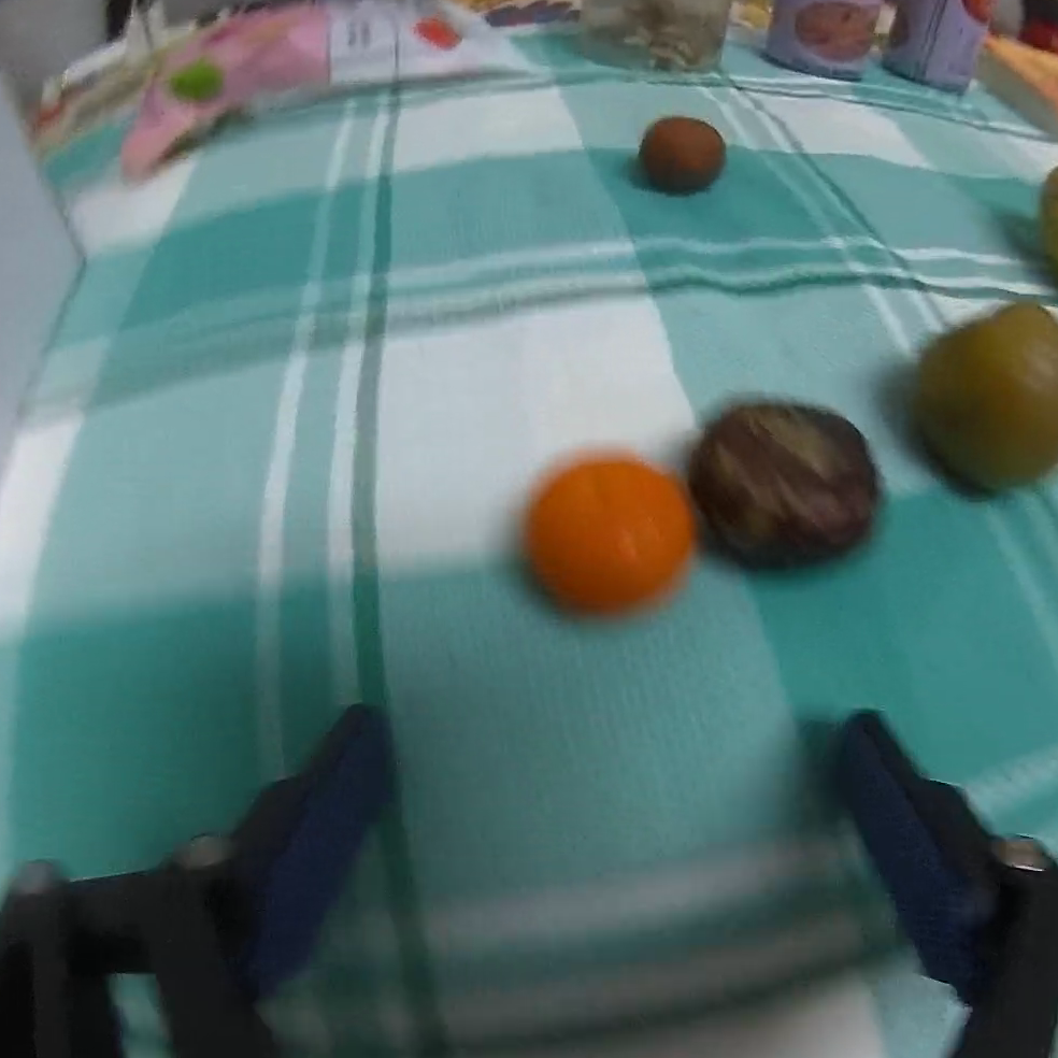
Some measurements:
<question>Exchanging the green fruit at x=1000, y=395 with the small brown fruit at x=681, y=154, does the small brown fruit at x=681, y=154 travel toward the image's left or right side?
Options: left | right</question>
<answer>right</answer>
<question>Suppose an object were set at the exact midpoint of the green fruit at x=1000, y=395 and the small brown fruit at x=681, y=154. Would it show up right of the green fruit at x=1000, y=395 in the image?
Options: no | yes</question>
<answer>no</answer>
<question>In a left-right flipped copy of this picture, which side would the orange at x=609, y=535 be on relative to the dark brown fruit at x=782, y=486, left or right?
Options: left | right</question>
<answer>right</answer>
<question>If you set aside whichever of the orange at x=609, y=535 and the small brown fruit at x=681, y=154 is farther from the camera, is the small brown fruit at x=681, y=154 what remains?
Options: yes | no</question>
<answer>no</answer>
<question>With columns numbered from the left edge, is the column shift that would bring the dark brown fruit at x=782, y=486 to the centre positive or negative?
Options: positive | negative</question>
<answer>negative</answer>
